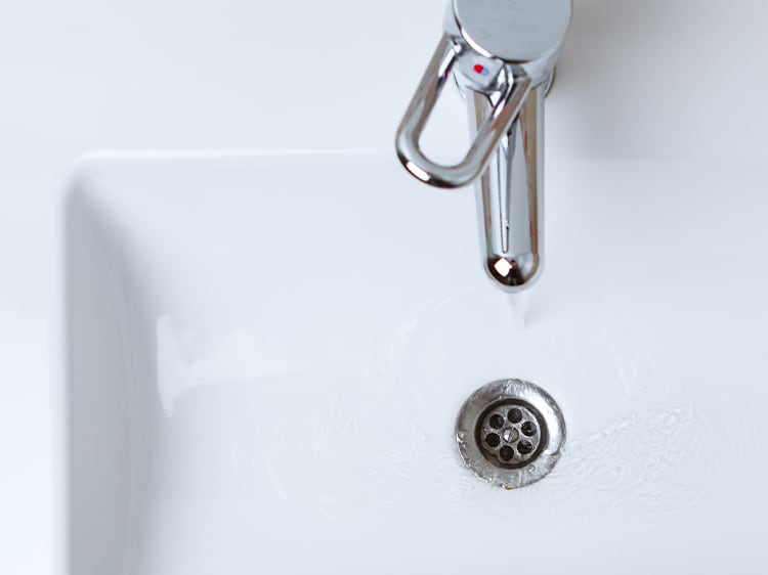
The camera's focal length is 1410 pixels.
How much distance lies between the metal lever loop located at (483, 132) and point (657, 424), point to point? Give it in centimetres. 23.2 cm
How much distance lies between the metal drain strainer located at (510, 433) and point (285, 212), point to point? Give it in centimetres. 18.3 cm
How much distance lies between point (172, 297) and point (160, 246), point to point? Give it in centimetres. 2.9 cm
How far back from the lens is point (657, 424)? Give it in centimetres. 78.0 cm
